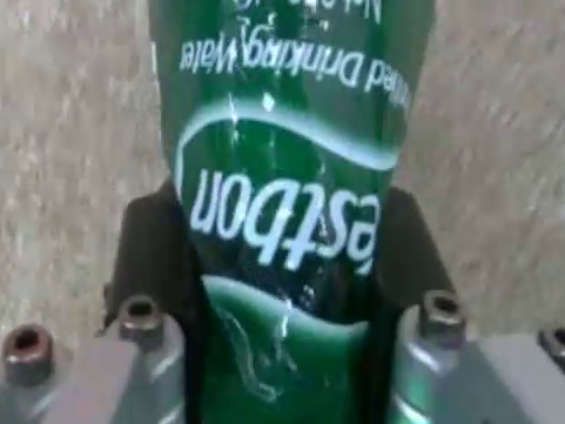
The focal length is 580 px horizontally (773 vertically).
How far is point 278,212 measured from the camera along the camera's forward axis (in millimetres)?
100

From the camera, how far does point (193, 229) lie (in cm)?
10.4

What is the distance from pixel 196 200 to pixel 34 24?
7.9cm

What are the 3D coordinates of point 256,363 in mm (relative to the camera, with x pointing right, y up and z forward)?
(-5, -20, 103)

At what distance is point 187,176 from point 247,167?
0.013 metres

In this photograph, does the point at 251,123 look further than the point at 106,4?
No

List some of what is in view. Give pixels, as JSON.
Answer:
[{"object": "small clear bottle", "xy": [287, 174]}]

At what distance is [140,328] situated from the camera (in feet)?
0.282

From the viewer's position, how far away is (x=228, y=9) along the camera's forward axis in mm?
97

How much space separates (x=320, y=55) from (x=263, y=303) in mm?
33

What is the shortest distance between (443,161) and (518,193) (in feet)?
0.066

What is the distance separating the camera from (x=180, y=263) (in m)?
0.101

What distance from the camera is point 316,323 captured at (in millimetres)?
103

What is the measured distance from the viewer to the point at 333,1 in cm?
9.7

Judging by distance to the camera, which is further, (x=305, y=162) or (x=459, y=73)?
(x=459, y=73)

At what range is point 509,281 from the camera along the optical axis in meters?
0.159

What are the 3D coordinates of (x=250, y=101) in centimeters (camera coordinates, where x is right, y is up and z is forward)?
(-0.6, 1.4, 9.8)

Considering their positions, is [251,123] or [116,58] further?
[116,58]
